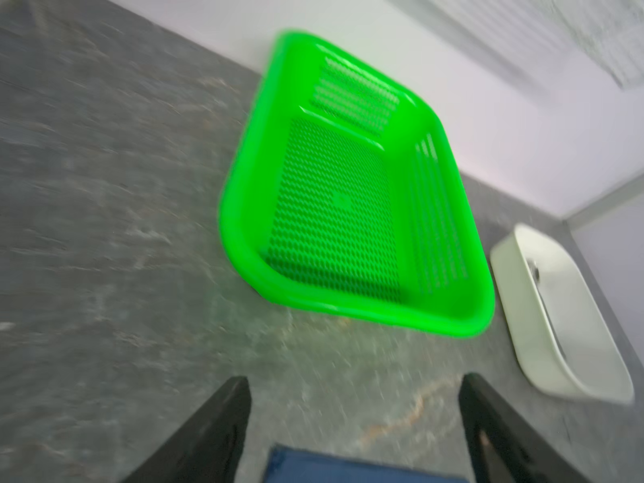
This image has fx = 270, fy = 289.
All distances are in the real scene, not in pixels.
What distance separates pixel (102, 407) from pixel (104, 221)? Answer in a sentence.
Pixel (102, 407) and pixel (104, 221) sit about 141 mm from each other.
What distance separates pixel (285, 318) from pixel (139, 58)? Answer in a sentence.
Pixel (285, 318) and pixel (139, 58) sit about 363 mm from each other.
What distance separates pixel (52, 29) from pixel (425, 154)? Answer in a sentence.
Pixel (52, 29) and pixel (425, 154) sit about 481 mm from each other.
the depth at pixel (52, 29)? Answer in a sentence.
Relative to the camera, pixel (52, 29) sits at a depth of 340 mm.
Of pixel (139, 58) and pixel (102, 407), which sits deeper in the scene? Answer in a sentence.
Between pixel (139, 58) and pixel (102, 407), the object deeper in the scene is pixel (139, 58).
